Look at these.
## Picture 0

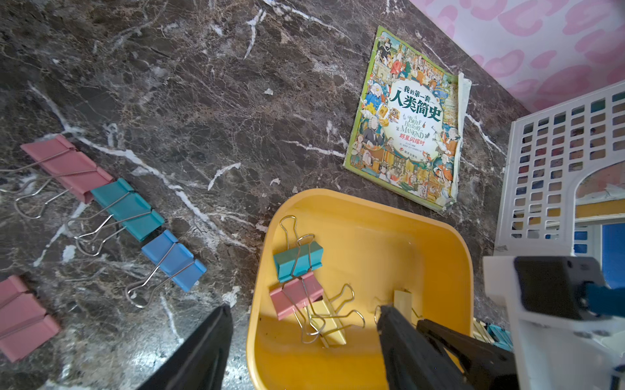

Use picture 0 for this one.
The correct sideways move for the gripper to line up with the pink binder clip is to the left.
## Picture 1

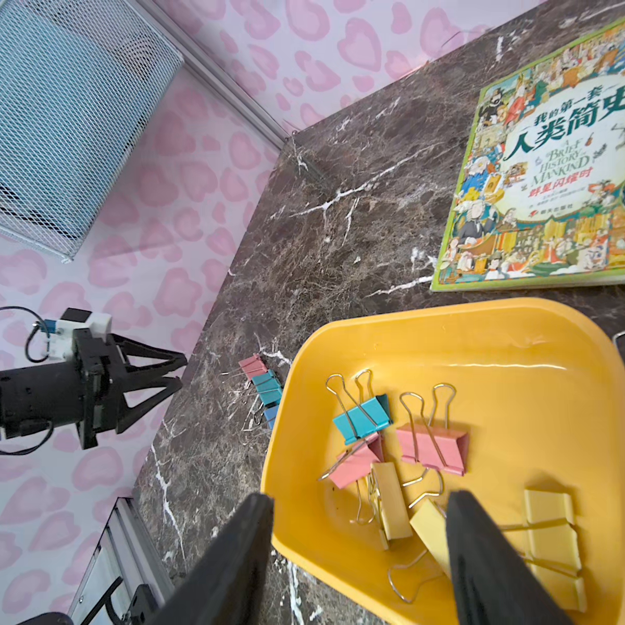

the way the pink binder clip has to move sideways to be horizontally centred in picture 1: left.
